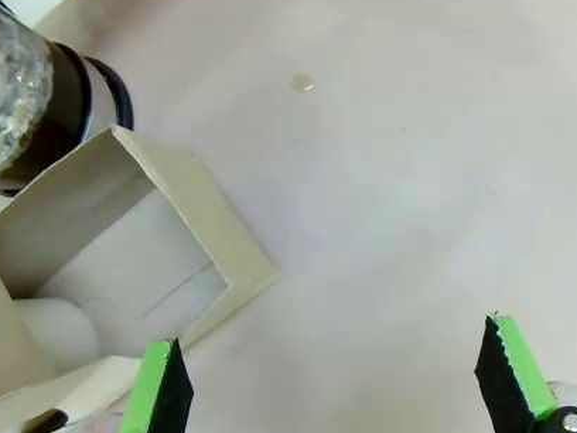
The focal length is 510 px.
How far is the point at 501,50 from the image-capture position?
265mm

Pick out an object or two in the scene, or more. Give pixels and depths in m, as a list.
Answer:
- carrier [65,204]: 0.243 m

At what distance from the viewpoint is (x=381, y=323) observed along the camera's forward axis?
263mm

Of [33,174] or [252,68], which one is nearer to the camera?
[33,174]

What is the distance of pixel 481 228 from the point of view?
25.8 centimetres

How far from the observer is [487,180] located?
0.260 meters

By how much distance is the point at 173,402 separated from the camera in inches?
4.75

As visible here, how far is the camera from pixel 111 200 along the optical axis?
10.73 inches

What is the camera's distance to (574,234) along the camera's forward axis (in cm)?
24.6

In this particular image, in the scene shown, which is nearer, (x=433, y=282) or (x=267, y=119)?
(x=433, y=282)

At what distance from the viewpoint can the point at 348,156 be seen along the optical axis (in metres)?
0.277

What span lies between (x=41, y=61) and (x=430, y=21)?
0.215m

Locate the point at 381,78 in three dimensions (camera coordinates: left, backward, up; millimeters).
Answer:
(-52, -278, 77)

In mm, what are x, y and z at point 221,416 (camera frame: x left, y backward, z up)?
(39, -275, -114)

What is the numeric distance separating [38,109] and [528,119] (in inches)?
10.18

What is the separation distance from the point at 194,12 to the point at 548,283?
26.6 cm

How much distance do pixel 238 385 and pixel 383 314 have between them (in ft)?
0.295
